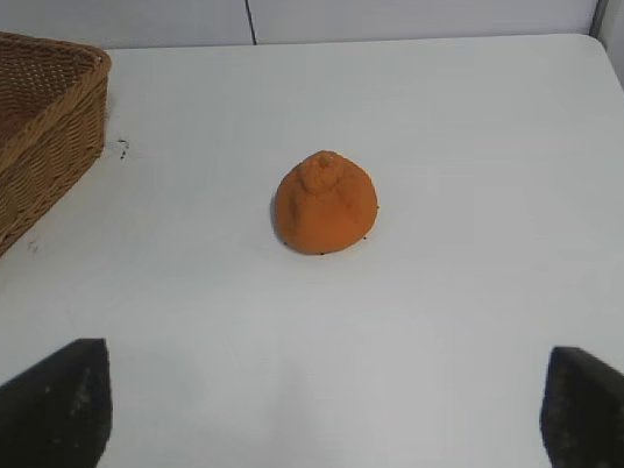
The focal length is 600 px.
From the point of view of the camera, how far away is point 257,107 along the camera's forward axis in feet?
2.029

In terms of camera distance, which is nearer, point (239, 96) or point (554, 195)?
point (554, 195)

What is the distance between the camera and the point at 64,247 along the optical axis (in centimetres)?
50.0

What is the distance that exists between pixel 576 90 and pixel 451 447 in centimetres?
40.3

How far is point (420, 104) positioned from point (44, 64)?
14.18 inches

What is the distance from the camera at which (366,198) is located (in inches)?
18.47

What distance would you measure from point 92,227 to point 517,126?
1.295 feet

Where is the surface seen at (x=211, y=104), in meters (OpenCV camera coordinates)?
(-0.106, -0.136, 0.629)

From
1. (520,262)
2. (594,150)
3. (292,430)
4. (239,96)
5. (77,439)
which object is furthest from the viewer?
(239,96)

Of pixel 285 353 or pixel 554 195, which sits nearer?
pixel 285 353

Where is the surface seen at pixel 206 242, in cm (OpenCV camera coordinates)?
(-8.6, 0.7, 49.0)

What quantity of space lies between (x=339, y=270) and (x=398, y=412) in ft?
0.404

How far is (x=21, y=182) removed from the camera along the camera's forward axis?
19.12 inches

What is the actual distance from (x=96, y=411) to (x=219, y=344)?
31.0 cm

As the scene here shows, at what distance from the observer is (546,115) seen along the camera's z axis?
0.567 m

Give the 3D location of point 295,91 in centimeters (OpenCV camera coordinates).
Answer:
(-1.8, -15.2, 63.3)

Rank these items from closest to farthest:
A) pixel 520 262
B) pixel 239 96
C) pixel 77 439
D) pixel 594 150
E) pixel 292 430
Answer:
1. pixel 77 439
2. pixel 292 430
3. pixel 520 262
4. pixel 594 150
5. pixel 239 96

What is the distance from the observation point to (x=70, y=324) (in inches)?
17.52

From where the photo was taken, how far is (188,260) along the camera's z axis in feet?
1.570

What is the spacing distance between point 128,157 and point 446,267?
32.1 centimetres

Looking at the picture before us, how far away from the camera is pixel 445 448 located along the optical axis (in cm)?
35.5

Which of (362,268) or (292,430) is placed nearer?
(292,430)

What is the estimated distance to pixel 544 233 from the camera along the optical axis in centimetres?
46.5
